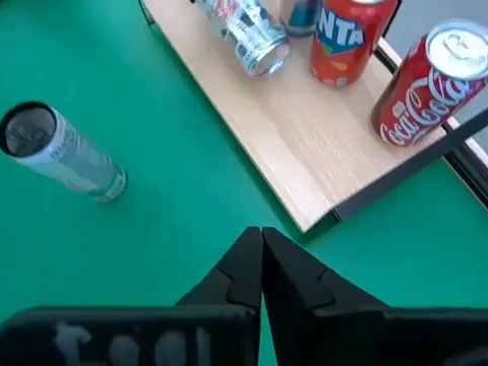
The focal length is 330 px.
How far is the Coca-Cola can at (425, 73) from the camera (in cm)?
27.7
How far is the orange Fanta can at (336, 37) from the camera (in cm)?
31.9
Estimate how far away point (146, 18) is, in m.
0.497
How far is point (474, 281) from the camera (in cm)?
35.4
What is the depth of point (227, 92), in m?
0.396
